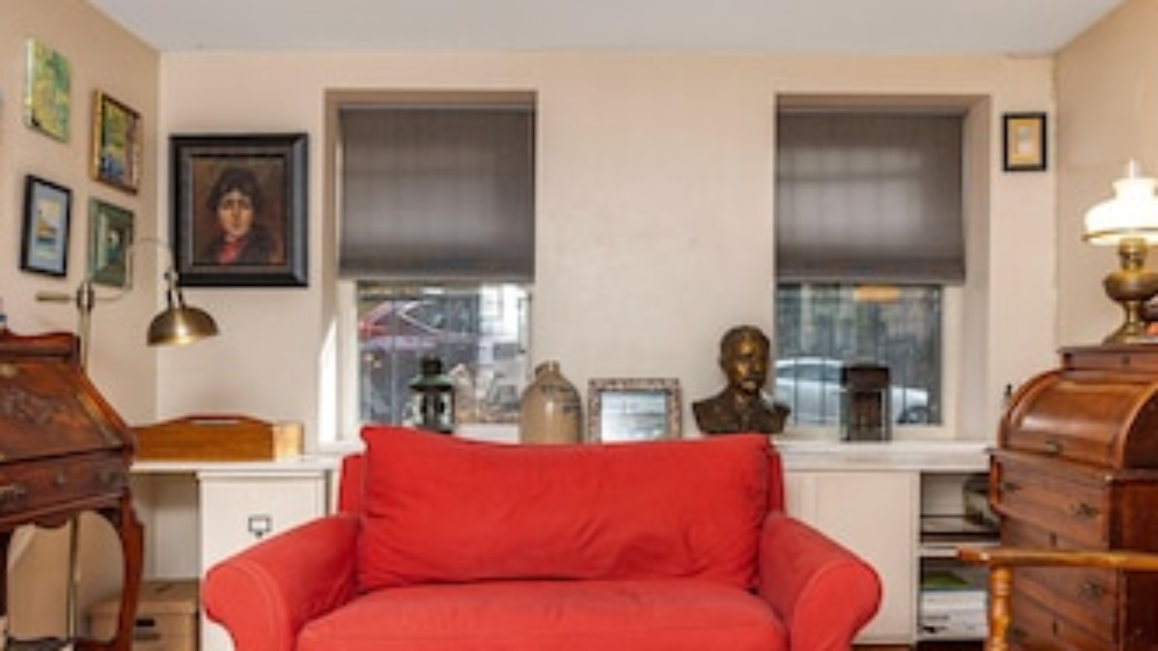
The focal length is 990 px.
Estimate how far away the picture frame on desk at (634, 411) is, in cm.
430.5
